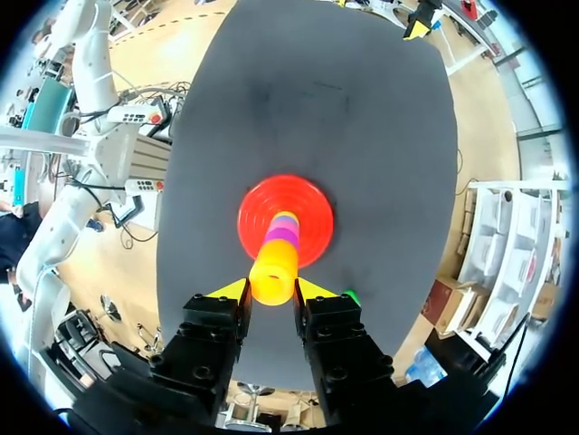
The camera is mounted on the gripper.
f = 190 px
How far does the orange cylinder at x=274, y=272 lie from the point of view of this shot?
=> It's 0.139 metres away.
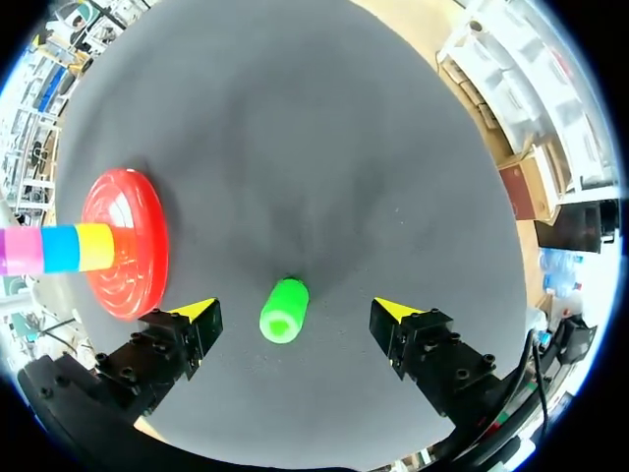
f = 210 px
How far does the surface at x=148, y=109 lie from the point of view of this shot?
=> It's 0.172 metres away.
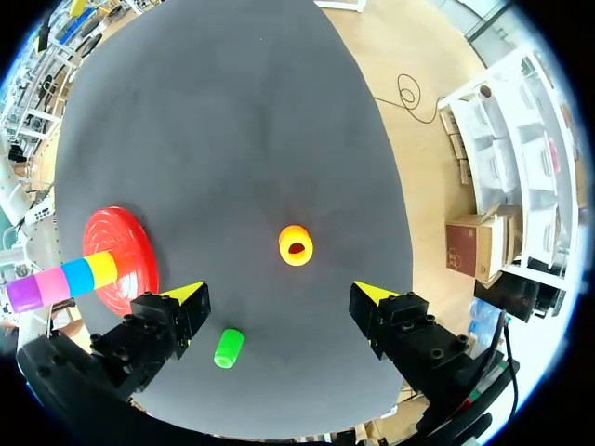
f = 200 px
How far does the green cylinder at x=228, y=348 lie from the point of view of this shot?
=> It's 0.184 metres away.
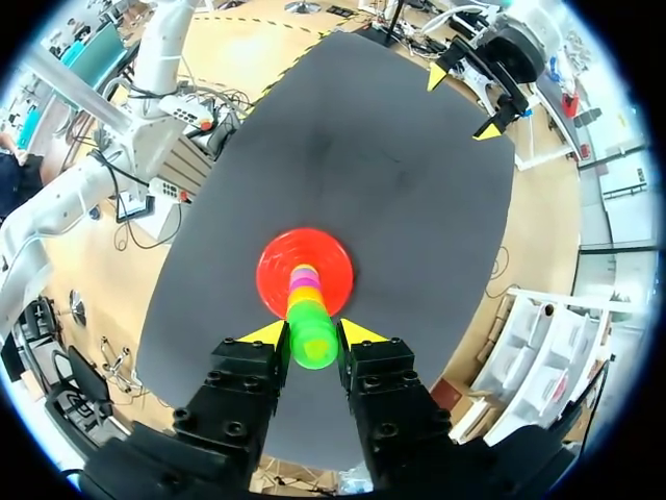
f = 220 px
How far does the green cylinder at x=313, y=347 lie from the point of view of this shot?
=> It's 0.130 metres away.
